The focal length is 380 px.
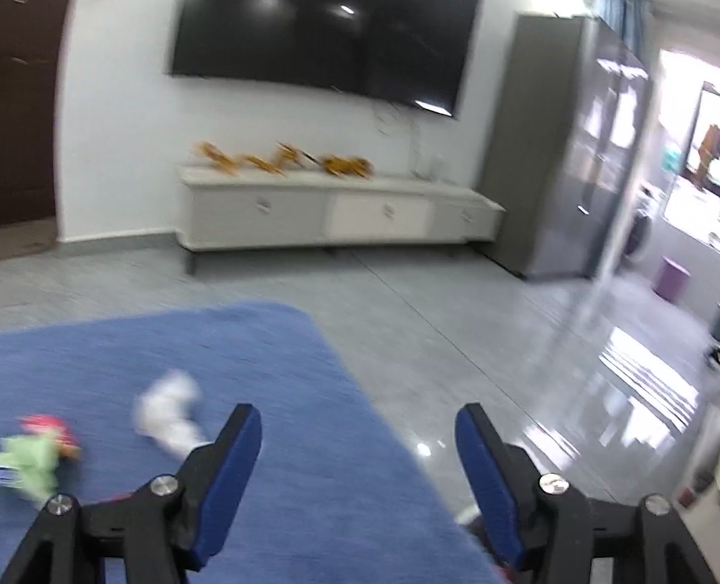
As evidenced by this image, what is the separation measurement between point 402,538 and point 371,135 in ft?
6.374

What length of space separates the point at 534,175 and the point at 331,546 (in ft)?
7.423

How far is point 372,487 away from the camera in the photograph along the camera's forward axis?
12.57 inches

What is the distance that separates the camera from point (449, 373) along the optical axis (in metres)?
1.269

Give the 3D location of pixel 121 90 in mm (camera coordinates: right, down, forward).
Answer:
(-1000, -865, 1215)

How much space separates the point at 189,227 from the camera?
1.420m

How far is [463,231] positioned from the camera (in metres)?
2.200

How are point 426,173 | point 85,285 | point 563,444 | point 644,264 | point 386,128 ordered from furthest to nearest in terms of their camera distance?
point 644,264, point 426,173, point 386,128, point 85,285, point 563,444

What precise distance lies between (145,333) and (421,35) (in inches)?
76.54

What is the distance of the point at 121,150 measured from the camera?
1352 millimetres

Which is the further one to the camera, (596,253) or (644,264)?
(644,264)

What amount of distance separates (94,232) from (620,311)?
3202 millimetres

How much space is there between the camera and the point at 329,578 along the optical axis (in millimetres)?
233

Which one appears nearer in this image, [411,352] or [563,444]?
[563,444]

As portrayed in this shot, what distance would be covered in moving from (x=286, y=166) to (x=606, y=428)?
1.735m

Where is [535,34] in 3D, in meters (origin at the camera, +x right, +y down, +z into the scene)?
(1.090, -1.624, 1.801)

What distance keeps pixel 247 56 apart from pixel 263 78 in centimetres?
13.0

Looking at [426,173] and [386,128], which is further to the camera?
[426,173]

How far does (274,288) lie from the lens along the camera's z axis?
1537 millimetres

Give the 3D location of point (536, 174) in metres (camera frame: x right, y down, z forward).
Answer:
(1.046, -0.709, 2.030)

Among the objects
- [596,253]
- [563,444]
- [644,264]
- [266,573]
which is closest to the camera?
[266,573]

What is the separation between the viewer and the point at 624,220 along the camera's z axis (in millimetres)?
2496

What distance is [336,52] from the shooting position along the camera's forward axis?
4.999 ft
